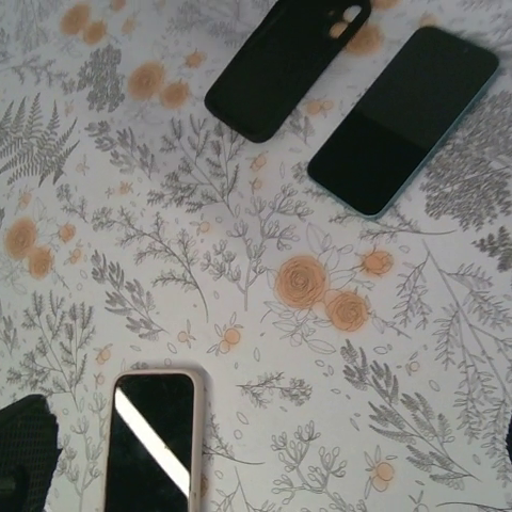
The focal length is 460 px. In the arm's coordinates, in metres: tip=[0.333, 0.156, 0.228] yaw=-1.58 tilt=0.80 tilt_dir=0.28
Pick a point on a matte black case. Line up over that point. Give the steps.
Matte black case: pixel (287, 64)
Spot straight below the gripper: (390, 413)
Offset right in the image ~ -0.061 m
Offset up in the image ~ 0.275 m
Image right, in the arm's axes = (cos(yaw), sin(yaw)) = (cos(-1.58), sin(-1.58)) = (-0.009, -1.000)
Image up, in the arm's axes = (-sin(yaw), cos(yaw)) = (1.000, -0.009)
Move = offset right * image right + offset up * image up = -0.061 * (-0.009, -1.000) + 0.275 * (1.000, -0.009) = (0.276, 0.059) m
New position = tip + move = (0.333, 0.156) + (0.276, 0.059) = (0.609, 0.215) m
Distance to move = sqrt(0.276**2 + 0.059**2) = 0.282 m
Lined up already (within 0.02 m)? 0.282 >= 0.02, so no
